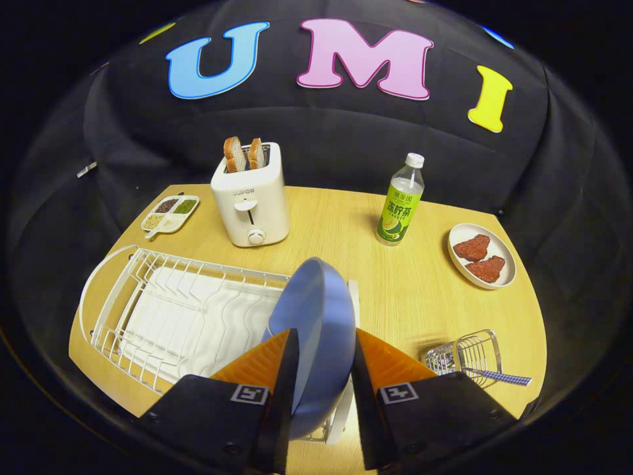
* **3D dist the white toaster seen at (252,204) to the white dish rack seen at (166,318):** 10.9 in
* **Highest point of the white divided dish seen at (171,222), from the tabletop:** 0.8 in
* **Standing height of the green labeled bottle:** 8.1 in
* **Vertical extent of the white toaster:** 6.5 in
